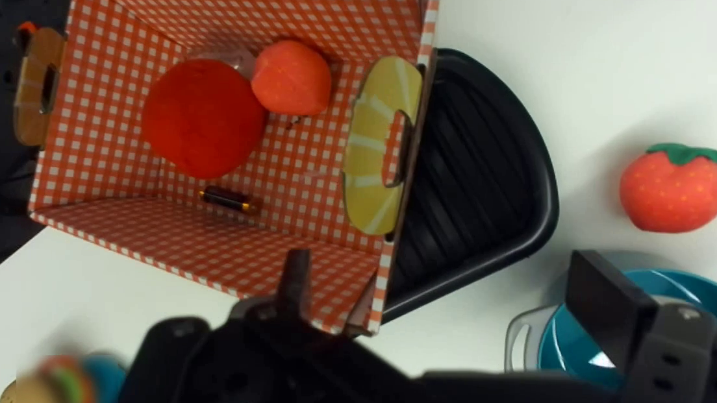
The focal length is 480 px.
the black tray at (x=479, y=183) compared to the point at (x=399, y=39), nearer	point at (x=399, y=39)
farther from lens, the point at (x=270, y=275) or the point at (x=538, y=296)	point at (x=538, y=296)
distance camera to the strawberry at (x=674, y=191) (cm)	27.3
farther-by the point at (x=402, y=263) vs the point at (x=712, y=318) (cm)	25.4
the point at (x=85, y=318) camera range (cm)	48.1
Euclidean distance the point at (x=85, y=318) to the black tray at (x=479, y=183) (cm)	41.4
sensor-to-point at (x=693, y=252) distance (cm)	31.1
